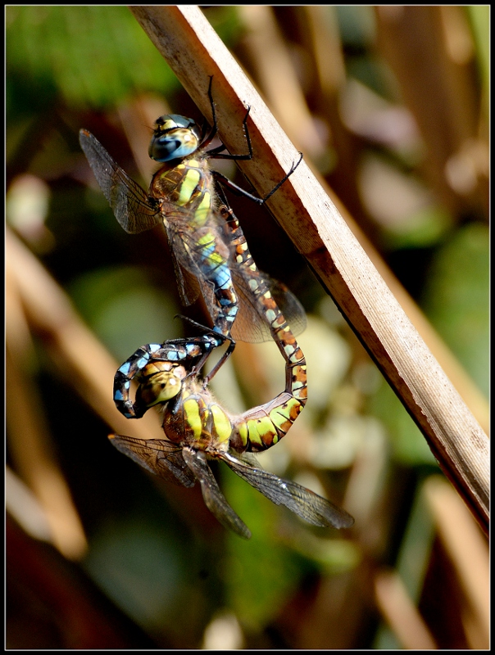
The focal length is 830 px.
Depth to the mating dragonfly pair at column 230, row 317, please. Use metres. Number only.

0.147

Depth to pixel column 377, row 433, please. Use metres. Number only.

0.195

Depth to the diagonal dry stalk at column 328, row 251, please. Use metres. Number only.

0.113

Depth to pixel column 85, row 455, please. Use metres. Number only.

0.201

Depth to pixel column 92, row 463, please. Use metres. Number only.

0.201

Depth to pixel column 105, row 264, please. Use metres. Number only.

0.204

